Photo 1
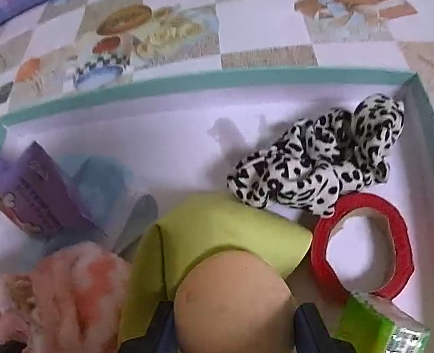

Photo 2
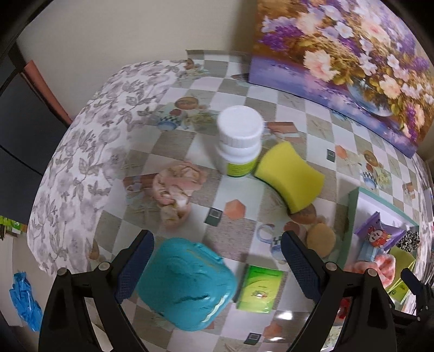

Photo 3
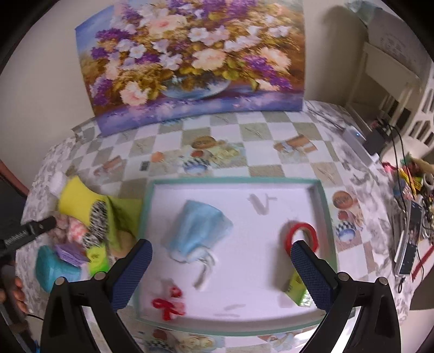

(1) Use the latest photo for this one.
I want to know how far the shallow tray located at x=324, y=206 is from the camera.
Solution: About 23.3 cm
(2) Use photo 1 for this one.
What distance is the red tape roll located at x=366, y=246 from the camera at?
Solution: About 16.1 cm
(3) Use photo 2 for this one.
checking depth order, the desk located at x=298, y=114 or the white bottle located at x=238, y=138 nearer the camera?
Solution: The white bottle
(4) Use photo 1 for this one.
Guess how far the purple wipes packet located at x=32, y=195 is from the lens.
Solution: About 15.2 cm
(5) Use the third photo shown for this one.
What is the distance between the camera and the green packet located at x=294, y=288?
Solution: About 17.6 cm
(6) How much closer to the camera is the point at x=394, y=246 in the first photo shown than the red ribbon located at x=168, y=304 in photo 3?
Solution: 3.5 cm
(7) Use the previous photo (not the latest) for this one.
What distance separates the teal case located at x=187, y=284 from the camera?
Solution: About 12.4 cm
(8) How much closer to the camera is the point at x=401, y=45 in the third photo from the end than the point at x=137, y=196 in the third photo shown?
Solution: 7.9 cm
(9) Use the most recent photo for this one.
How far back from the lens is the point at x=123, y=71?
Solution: About 28.2 cm
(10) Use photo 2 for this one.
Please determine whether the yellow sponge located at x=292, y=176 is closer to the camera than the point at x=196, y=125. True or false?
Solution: True
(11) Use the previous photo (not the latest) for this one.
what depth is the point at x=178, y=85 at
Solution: About 34.3 cm
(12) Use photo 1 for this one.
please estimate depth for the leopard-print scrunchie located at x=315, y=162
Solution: About 15.4 cm
